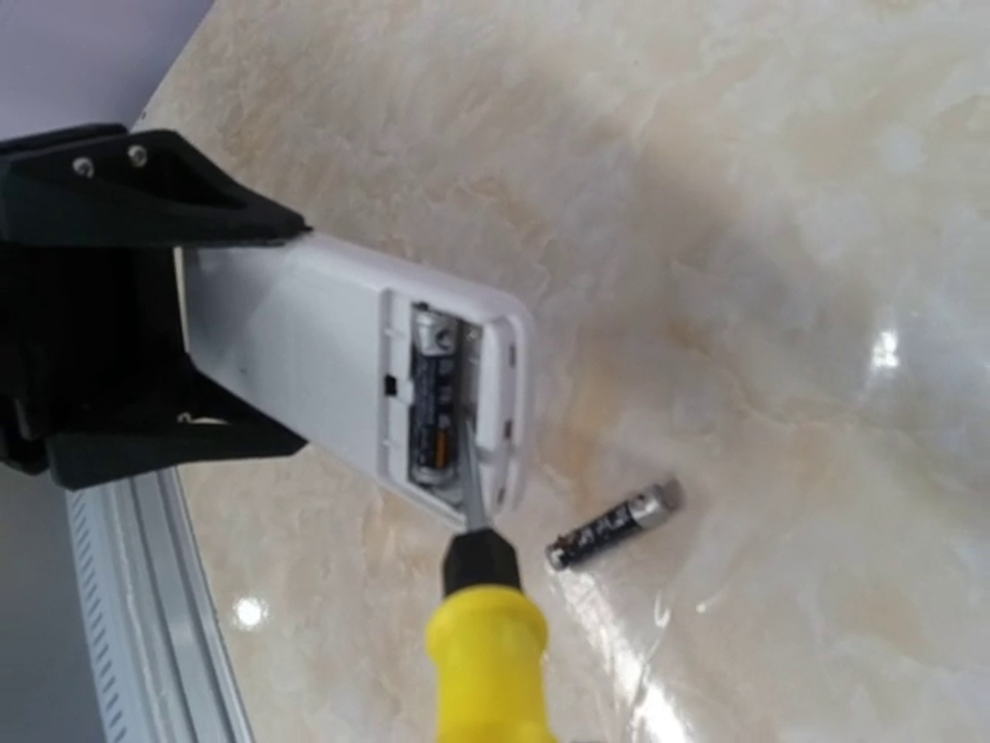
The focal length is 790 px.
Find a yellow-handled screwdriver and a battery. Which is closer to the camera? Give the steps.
Yellow-handled screwdriver: at (486, 633), depth ≈ 10.8 cm
Battery: at (652, 506), depth ≈ 22.3 cm
Depths: 10.8 < 22.3
Answer: yellow-handled screwdriver
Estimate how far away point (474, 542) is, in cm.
13.1
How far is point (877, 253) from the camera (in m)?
0.21
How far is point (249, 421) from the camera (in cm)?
22.0
